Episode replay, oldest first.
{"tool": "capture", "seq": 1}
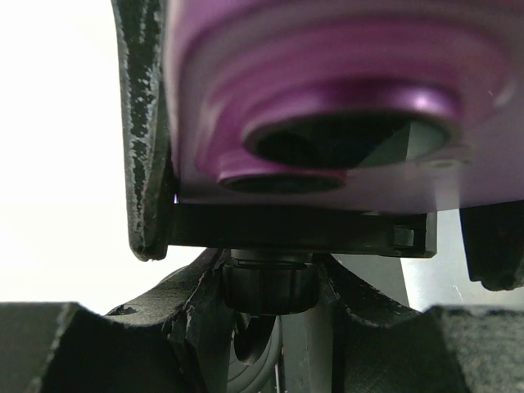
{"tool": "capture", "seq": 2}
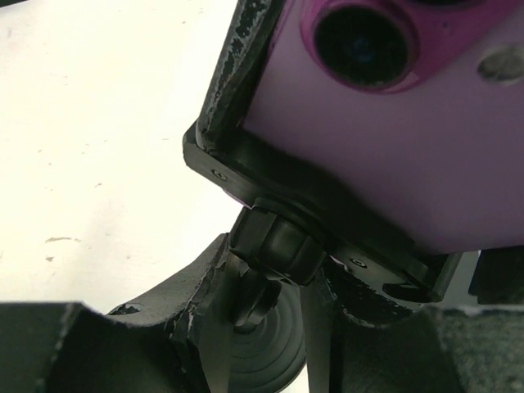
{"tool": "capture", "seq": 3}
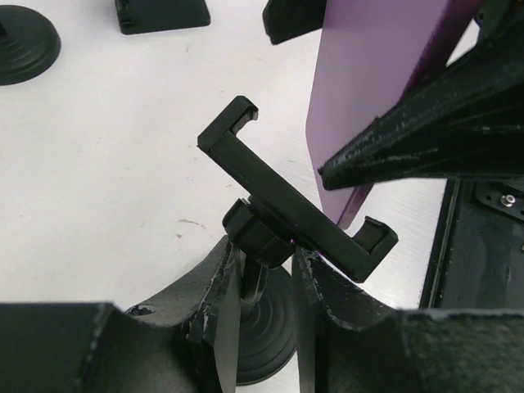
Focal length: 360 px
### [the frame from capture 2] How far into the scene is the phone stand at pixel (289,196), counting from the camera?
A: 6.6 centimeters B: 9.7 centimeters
B

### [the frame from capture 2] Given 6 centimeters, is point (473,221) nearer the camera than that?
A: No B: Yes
A

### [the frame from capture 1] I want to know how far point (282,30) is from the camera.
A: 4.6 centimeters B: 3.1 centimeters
A

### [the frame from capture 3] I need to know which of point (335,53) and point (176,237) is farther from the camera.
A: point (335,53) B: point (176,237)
B

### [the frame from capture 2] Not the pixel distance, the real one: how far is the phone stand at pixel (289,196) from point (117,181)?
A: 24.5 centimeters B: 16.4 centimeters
A

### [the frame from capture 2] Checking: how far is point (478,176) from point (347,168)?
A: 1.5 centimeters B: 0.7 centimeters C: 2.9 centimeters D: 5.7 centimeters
C

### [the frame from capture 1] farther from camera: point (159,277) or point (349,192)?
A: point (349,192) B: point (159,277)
B

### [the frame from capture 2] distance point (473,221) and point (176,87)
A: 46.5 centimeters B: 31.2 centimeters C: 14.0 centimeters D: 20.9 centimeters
B

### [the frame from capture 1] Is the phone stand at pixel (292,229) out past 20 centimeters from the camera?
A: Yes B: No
B

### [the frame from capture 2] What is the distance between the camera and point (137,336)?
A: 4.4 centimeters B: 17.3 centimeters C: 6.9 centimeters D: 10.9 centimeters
A

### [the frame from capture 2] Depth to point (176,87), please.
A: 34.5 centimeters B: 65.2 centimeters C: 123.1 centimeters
A

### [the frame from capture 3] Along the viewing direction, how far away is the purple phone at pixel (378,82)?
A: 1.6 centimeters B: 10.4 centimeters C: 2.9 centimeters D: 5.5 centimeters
B

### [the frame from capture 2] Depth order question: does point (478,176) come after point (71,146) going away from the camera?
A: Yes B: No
B

